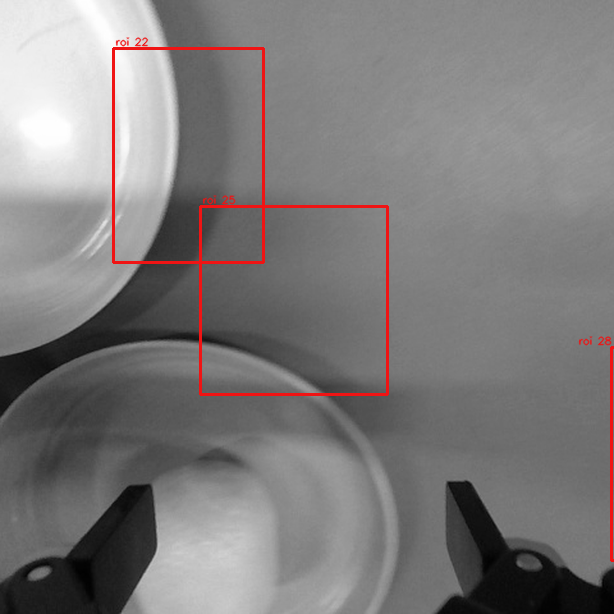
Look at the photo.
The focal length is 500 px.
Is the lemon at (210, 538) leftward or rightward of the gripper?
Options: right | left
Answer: left
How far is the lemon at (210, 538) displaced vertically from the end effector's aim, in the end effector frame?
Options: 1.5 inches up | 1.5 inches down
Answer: 1.5 inches down
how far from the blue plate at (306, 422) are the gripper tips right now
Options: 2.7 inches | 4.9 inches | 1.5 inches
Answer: 2.7 inches
